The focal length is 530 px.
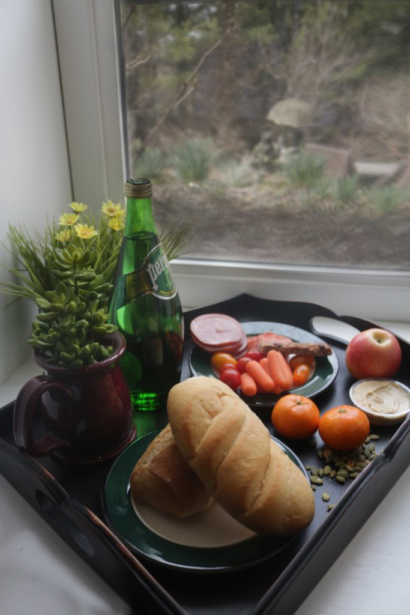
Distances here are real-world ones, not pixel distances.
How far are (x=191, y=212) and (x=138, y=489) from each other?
662mm

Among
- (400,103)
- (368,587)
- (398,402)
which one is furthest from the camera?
(400,103)

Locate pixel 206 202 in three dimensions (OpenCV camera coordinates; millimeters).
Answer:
(4, -226, 1135)

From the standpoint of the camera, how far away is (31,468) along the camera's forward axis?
66 centimetres

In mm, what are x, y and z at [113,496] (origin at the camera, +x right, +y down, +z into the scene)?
(-114, 236, 659)

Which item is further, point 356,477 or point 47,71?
point 47,71

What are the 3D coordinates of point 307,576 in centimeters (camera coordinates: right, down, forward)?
(11, 29, 56)

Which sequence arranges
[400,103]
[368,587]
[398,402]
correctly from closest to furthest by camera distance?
[368,587] < [398,402] < [400,103]

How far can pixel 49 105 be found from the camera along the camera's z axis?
3.23 ft

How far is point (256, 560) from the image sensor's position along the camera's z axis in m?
0.57

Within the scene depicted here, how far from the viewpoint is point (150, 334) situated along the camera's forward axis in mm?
834

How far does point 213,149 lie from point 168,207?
157mm

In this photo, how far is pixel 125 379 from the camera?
779 millimetres

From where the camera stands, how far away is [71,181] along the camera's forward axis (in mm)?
1115

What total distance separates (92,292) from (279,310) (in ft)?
1.73

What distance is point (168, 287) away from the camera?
2.81ft

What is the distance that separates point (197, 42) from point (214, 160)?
22cm

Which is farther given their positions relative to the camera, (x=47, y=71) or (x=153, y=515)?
(x=47, y=71)

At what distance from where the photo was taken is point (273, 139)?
1057 mm

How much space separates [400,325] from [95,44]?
839 millimetres

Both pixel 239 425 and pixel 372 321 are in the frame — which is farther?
pixel 372 321

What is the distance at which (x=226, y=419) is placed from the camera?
2.00 ft

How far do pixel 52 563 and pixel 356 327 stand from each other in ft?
2.26
